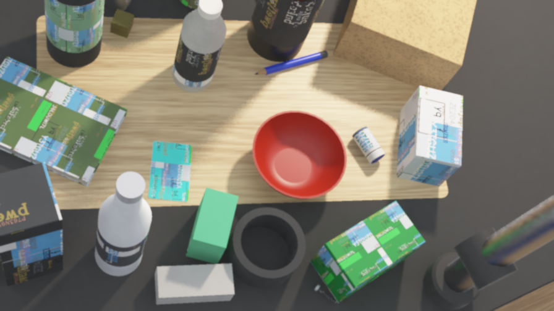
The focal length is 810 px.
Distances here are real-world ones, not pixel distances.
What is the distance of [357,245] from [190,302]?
8.96 inches

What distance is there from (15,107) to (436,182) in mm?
603

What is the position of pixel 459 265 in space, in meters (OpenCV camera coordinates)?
(0.238, 0.143, 1.061)

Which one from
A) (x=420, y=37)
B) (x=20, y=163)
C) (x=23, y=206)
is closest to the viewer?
(x=23, y=206)

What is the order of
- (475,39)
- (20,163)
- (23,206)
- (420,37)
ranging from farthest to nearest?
(475,39) → (420,37) → (20,163) → (23,206)

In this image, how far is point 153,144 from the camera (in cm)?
112.7

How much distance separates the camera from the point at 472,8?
48.96 inches

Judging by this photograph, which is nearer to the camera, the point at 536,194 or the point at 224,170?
the point at 224,170

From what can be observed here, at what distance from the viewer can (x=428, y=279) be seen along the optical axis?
111.5 centimetres

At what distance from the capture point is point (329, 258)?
3.442ft

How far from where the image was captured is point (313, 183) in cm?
114.9

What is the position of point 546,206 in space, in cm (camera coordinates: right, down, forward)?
(30.6, 5.8, 92.4)

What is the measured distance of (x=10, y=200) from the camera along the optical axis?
85.9cm

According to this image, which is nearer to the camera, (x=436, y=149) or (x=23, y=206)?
(x=23, y=206)

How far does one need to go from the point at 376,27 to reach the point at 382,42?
0.084ft

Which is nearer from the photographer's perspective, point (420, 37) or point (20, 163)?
point (20, 163)

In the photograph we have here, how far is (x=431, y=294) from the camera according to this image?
111.5cm

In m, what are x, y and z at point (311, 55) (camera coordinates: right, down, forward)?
(0.052, -0.153, 1.238)

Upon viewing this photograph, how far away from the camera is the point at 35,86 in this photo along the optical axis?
43.56 inches

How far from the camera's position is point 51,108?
109.8 centimetres

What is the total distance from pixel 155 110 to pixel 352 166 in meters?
0.295

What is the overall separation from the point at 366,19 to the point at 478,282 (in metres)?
0.415

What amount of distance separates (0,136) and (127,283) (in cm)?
25.7
